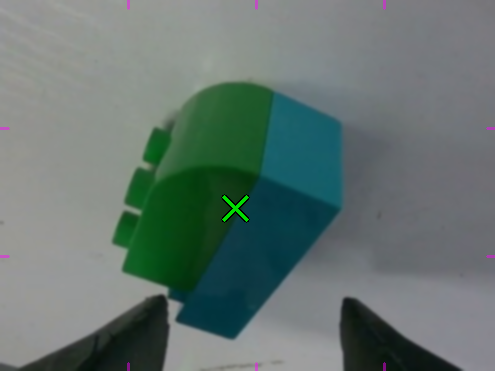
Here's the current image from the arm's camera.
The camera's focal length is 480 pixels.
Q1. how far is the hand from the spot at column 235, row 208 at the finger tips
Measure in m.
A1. 0.055

